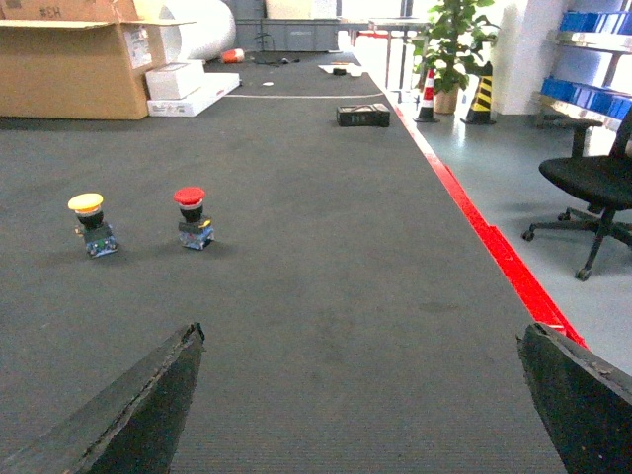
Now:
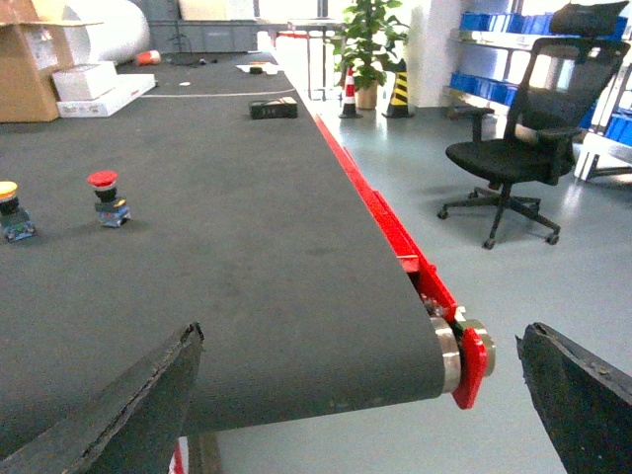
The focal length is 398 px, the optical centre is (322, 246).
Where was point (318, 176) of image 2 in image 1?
[420, 201]
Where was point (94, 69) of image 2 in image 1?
[184, 68]
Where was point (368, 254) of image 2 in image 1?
[498, 317]
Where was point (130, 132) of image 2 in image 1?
[215, 135]
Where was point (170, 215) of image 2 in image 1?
[256, 239]
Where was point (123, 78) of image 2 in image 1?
[210, 77]
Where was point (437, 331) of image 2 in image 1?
hidden
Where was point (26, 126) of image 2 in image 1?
[116, 124]
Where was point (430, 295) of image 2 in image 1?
hidden
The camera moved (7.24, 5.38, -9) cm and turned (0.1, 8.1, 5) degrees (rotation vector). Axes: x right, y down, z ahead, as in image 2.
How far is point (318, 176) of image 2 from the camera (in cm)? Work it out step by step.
Same point in image 1: (420, 201)
Lens distortion: small
Without the rotation = (420, 201) rotated by (-0.1, -8.1, -5) degrees = (358, 197)
Disparity in x = 358 − 318 = 40 px
Pixels from centre = 358 − 322 = 36 px
Depth = (focal length × move right − pixels from centre × move ahead) ÷ disparity = (398 × 7.24 − 36 × (-9)) ÷ 40 = (2881.52 − (-324)) ÷ 40 = 3205.52 ÷ 40 = 80.1 cm
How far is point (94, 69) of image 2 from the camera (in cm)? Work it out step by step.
Same point in image 1: (184, 68)
Lens distortion: small
Without the rotation = (184, 68) rotated by (-0.1, -8.1, -5) degrees = (101, 73)
Disparity in x = 101 − 94 = 7 px, too small to triangulate
Depth ≈ 121.1 cm
